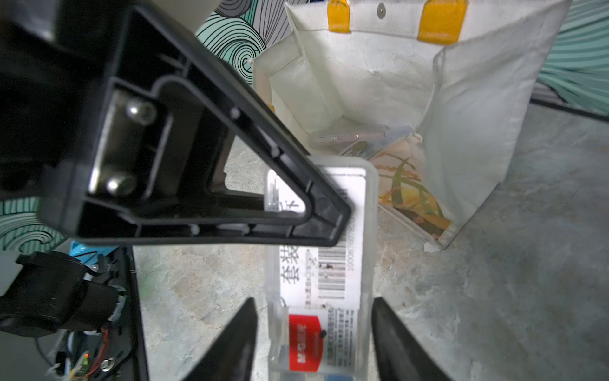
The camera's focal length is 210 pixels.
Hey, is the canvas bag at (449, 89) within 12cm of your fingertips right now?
No.
